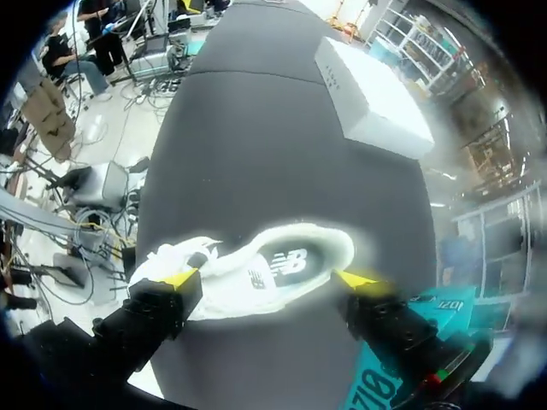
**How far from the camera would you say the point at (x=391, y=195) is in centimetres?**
34.3 cm

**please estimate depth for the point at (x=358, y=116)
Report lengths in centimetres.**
30.0 cm

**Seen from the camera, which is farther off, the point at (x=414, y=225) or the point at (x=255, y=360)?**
The point at (x=414, y=225)

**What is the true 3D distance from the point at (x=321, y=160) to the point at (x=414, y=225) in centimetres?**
29.4 cm

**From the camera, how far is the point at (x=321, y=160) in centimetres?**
32.6 cm

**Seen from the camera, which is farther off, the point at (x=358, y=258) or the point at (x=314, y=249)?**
The point at (x=358, y=258)

